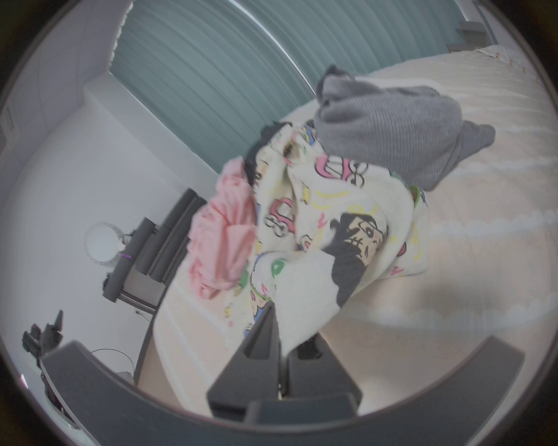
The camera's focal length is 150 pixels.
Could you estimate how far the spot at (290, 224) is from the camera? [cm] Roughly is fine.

roughly 15 centimeters

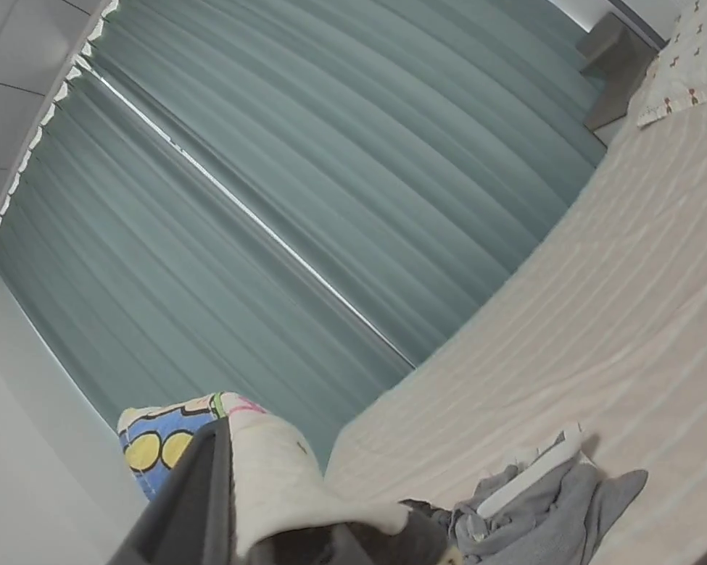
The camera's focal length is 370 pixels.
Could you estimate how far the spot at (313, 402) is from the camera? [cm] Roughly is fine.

roughly 182 centimeters

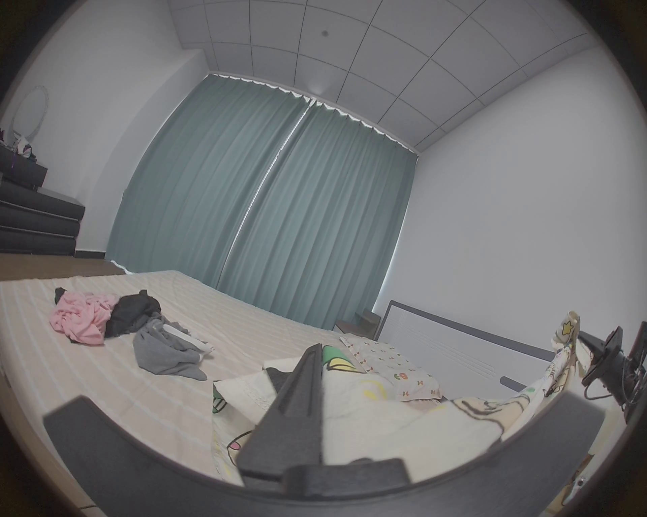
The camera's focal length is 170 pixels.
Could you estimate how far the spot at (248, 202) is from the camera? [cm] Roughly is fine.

roughly 162 centimeters

